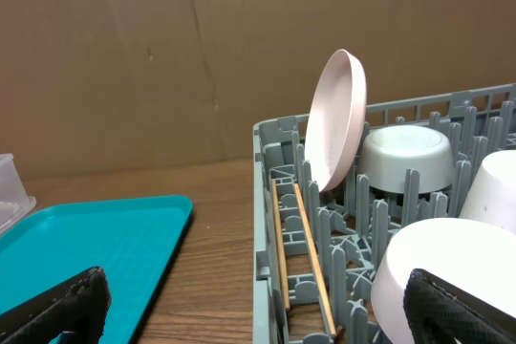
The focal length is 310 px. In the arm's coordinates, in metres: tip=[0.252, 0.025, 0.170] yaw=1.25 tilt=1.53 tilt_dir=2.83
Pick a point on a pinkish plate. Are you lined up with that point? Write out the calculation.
Pinkish plate: at (340, 114)
Where the gripper would land, going straight down: below the picture
Error right in the picture ≈ 0.104 m
Error up in the picture ≈ 0.346 m
Picture right, in the arm's axes = (cos(yaw), sin(yaw)) = (cos(1.25), sin(1.25)) = (0.315, 0.949)
Picture up, in the arm's axes = (-sin(yaw), cos(yaw)) = (-0.949, 0.315)
Move = error right · picture right + error up · picture up = 0.104 · (0.315, 0.949) + 0.346 · (-0.949, 0.315) = (-0.296, 0.208) m
New position = tip + move = (0.252, 0.025) + (-0.296, 0.208) = (-0.044, 0.233) m
Distance to move = √((-0.296)² + 0.208²) = 0.362 m
Lined up (within 0.02 m)? 0.362 ≥ 0.02, so no
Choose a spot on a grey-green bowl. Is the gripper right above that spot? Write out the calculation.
Grey-green bowl: at (406, 157)
Where the gripper would land, going straight down: below the picture
Error right in the picture ≈ 0.155 m
Error up in the picture ≈ 0.250 m
Picture right, in the arm's axes = (cos(yaw), sin(yaw)) = (cos(1.25), sin(1.25)) = (0.315, 0.949)
Picture up, in the arm's axes = (-sin(yaw), cos(yaw)) = (-0.949, 0.315)
Move = error right · picture right + error up · picture up = 0.155 · (0.315, 0.949) + 0.250 · (-0.949, 0.315) = (-0.188, 0.226) m
New position = tip + move = (0.252, 0.025) + (-0.188, 0.226) = (0.064, 0.251) m
Distance to move = √((-0.188)² + 0.226²) = 0.294 m
Lined up (within 0.02 m)? 0.294 ≥ 0.02, so no
